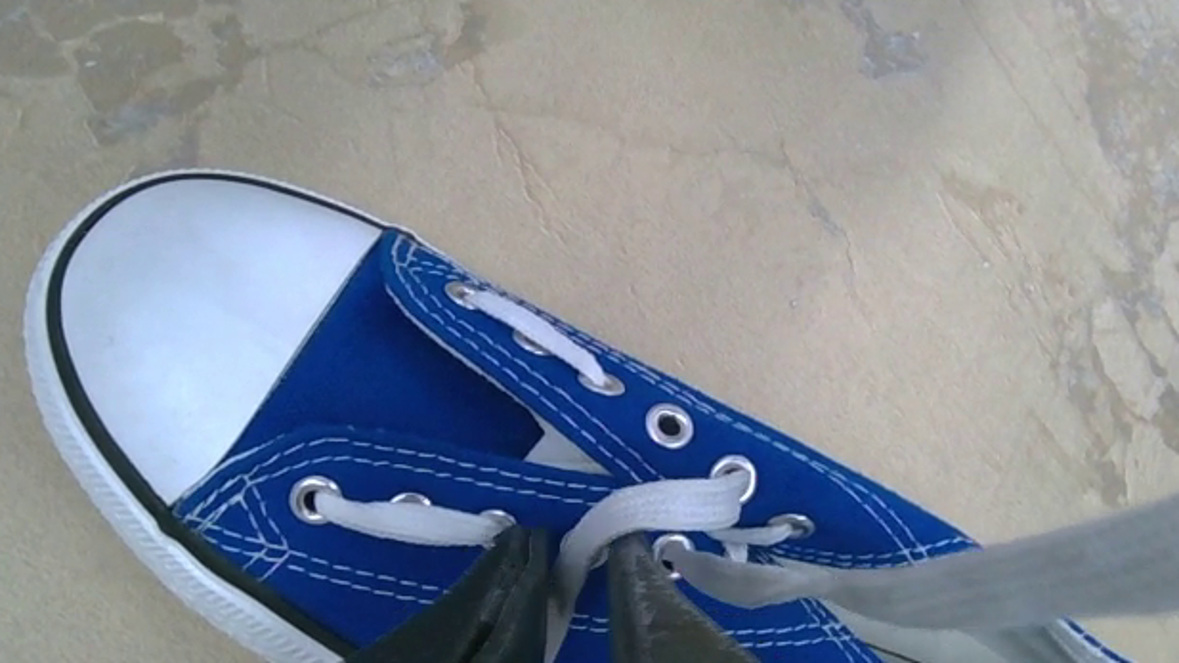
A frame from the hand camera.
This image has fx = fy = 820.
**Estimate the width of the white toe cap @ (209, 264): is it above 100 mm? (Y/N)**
N

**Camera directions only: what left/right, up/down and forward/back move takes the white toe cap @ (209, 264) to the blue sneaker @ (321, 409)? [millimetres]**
22 mm to the right, then 27 mm down, then 0 mm back

